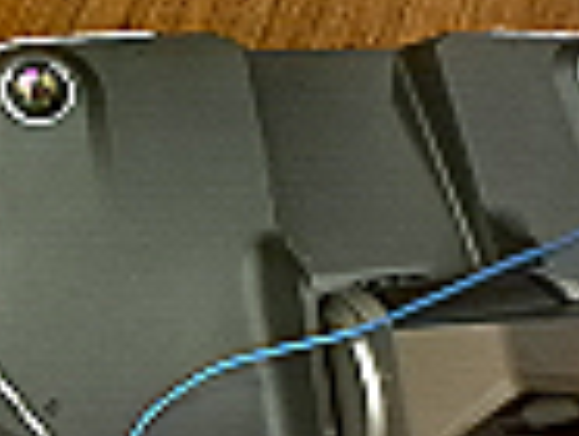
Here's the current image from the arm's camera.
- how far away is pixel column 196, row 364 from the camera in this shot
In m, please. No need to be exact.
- 0.39 m
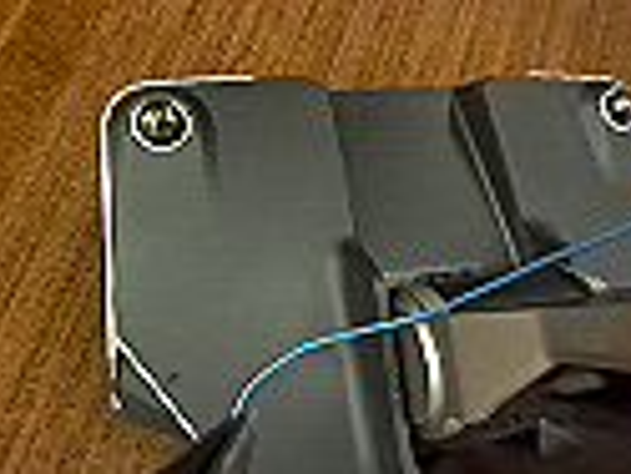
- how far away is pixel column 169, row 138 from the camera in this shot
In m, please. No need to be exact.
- 0.43 m
